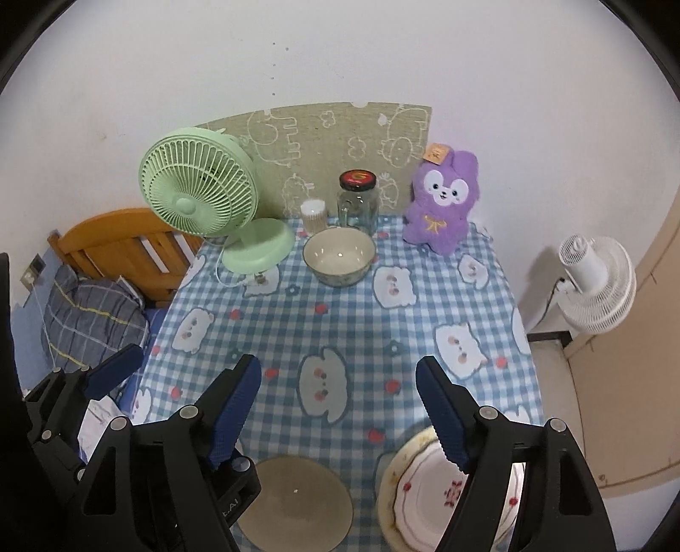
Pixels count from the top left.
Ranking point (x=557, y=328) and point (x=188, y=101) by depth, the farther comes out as point (x=557, y=328).
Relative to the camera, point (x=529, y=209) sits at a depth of 21 inches.
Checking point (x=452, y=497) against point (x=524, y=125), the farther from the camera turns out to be point (x=524, y=125).
